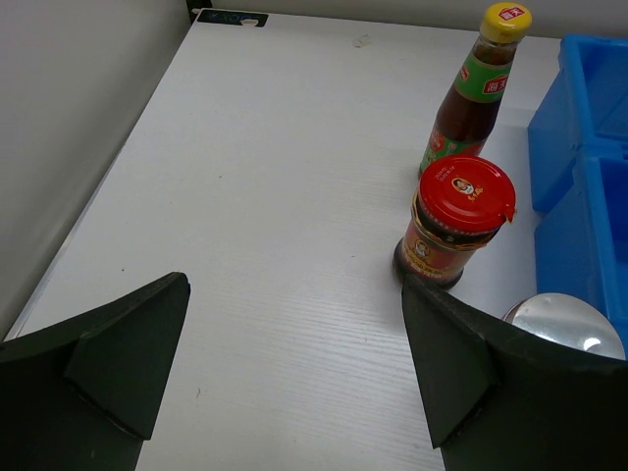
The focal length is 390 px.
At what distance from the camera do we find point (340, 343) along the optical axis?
0.352 metres

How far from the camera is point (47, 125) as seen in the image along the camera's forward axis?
1.392ft

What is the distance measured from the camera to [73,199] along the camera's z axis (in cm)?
47.9

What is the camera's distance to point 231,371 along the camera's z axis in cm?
34.4

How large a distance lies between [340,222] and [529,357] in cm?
35.0

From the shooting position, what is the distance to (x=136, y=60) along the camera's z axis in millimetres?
547

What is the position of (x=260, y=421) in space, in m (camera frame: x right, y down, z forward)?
(-0.039, 0.154, 0.323)

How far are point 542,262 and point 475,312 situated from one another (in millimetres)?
325

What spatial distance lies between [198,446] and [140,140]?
1.192ft

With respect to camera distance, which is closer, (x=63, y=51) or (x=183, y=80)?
(x=63, y=51)

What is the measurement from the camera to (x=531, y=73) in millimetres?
520

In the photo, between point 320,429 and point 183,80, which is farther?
point 183,80

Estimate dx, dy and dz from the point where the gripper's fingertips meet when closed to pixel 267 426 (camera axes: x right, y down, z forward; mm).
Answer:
(-27, 140, 171)

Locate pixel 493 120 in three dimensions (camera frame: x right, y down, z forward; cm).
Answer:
(16.7, -10.7, 34.2)

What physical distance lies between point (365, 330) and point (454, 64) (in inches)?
15.89

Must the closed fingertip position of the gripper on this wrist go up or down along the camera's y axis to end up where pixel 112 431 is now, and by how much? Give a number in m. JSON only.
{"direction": "down", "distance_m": 0.031}

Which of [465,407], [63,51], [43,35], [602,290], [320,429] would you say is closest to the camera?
[465,407]

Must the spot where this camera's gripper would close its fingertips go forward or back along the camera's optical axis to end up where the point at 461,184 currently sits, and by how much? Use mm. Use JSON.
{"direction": "forward", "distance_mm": 118}

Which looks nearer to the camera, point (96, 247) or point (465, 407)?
point (465, 407)

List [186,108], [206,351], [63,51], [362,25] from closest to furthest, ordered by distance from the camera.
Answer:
[206,351] → [63,51] → [186,108] → [362,25]

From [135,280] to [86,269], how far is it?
57mm

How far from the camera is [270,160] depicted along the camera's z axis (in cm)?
46.1

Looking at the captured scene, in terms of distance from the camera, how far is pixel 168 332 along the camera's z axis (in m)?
0.132

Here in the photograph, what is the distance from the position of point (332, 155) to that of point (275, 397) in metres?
0.277

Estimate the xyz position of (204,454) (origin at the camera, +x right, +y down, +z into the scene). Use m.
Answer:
(-0.083, 0.176, 0.312)

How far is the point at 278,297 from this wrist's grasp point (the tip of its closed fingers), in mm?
232

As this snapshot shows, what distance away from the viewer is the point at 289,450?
0.312 meters
